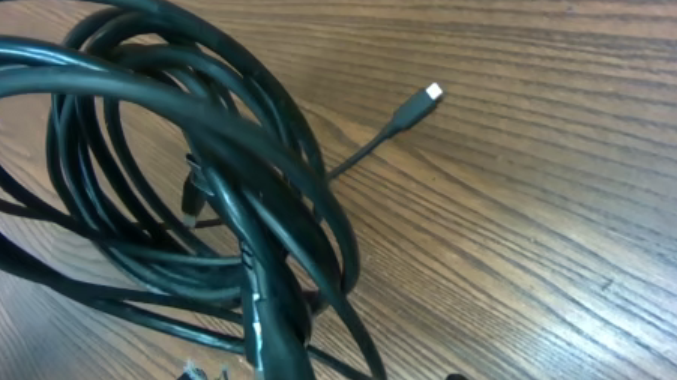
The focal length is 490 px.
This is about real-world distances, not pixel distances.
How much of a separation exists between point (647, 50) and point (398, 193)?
5.48 inches

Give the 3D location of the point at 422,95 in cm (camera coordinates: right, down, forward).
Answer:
(4.9, -5.4, 28.5)

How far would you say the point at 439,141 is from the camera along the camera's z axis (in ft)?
0.902

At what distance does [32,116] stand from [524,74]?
1.659 feet

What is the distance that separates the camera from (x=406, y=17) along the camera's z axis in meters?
0.317

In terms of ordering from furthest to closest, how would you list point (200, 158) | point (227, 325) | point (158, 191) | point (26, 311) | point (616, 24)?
1. point (26, 311)
2. point (158, 191)
3. point (227, 325)
4. point (616, 24)
5. point (200, 158)

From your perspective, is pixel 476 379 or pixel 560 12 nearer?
pixel 476 379

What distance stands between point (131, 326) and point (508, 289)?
26.5 cm

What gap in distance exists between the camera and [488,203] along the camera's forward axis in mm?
249

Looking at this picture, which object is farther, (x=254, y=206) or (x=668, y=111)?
(x=668, y=111)

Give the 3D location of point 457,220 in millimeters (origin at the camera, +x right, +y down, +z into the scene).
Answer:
(62, 16, 254)

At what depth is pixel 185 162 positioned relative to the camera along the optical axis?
37.7cm

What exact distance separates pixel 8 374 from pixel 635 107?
49.6 cm

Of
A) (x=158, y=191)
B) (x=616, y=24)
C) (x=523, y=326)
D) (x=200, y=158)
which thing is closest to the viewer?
(x=200, y=158)

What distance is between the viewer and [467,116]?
0.272m

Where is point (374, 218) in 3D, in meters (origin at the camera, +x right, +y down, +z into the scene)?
(0.021, 0.017, 0.279)

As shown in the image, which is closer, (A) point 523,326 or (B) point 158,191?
(A) point 523,326

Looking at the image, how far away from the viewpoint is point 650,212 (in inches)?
8.35

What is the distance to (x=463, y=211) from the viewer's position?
25.5cm

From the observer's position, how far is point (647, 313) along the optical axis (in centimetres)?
20.0

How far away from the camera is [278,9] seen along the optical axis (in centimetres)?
38.1

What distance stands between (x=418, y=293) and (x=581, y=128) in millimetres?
114

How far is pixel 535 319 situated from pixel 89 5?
55.5 cm
